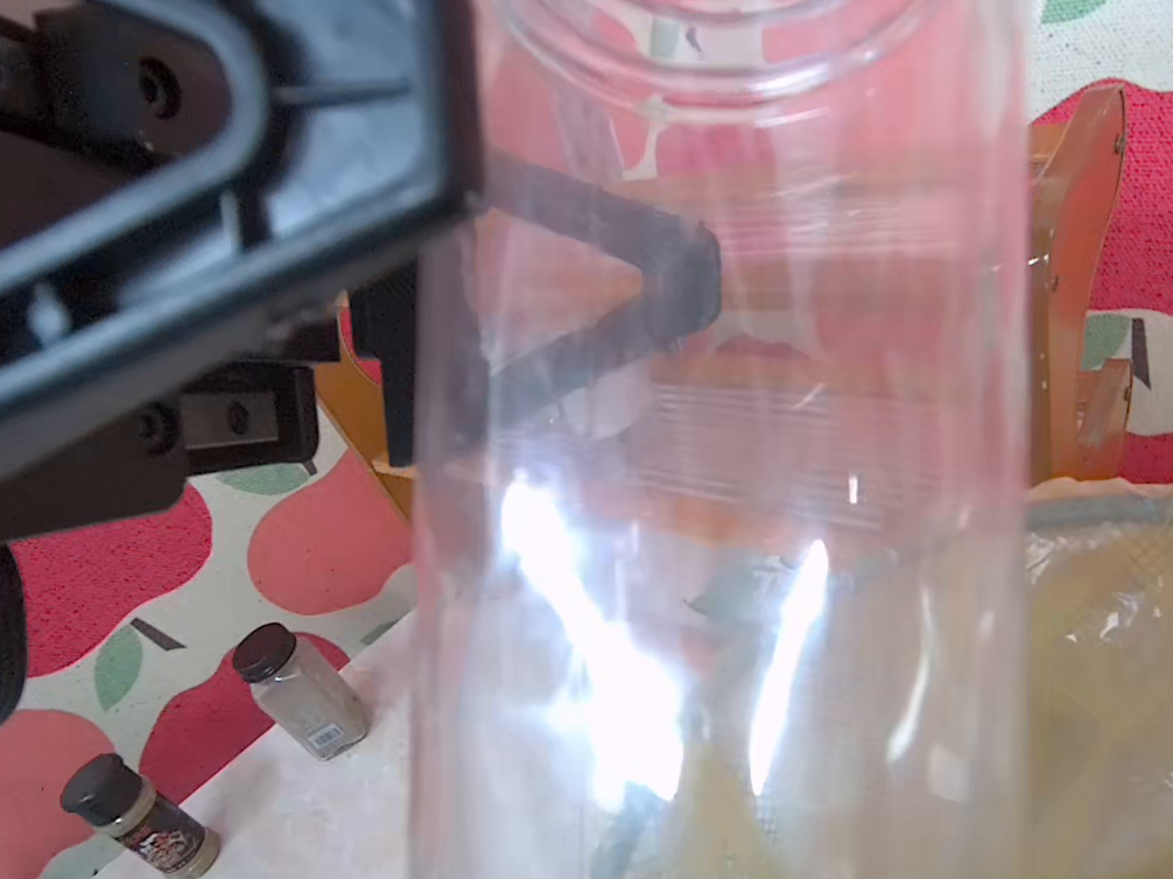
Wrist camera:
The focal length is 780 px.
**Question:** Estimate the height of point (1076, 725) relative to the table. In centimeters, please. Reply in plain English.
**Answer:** Point (1076, 725) is 22.2 cm above the table.

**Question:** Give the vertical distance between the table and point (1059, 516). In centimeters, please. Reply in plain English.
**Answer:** Measured up from the table, point (1059, 516) is at 27.0 cm.

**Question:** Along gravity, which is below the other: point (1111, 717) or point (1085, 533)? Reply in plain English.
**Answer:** Of point (1111, 717) and point (1085, 533), point (1111, 717) is lower.

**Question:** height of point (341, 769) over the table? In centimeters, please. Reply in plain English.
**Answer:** Measured up from the table, point (341, 769) is at 0.0 cm.

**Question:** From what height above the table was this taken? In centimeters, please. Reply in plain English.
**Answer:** The lens's height over the table is 42.8 cm.

